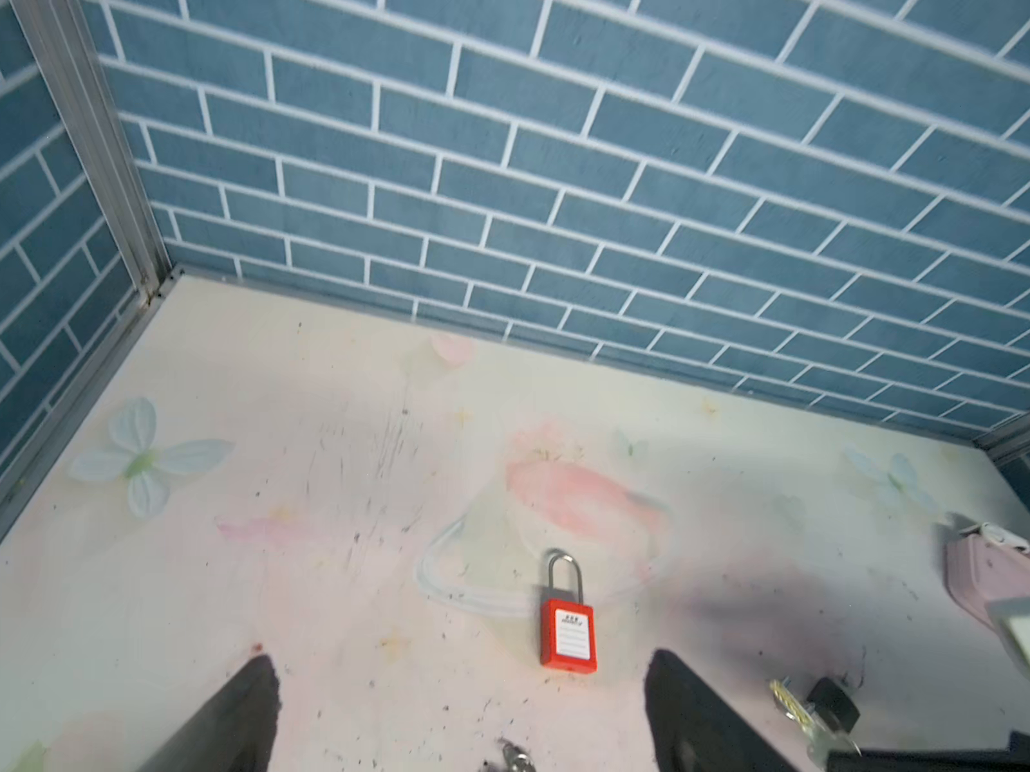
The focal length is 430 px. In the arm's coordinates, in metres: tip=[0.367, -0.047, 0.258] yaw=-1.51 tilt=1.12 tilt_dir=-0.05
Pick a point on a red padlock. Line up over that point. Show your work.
Red padlock: at (566, 636)
Where the gripper would land: (364, 741)
Error right in the picture ≈ 0.147 m
Error up in the picture ≈ 0.062 m
Picture right, in the arm's axes = (cos(yaw), sin(yaw)) = (cos(-1.51), sin(-1.51)) = (0.061, -0.998)
Picture up, in the arm's axes = (-sin(yaw), cos(yaw)) = (0.998, 0.061)
Move = error right × picture right + error up × picture up = 0.147 × (0.061, -0.998) + 0.062 × (0.998, 0.061) = (0.071, -0.143) m
New position = tip + move = (0.367, -0.047) + (0.071, -0.143) = (0.438, -0.190) m
Distance to move = √(0.071² + (-0.143)²) = 0.160 m
Lined up already (within 0.02 m)? 0.160 ≥ 0.02, so no
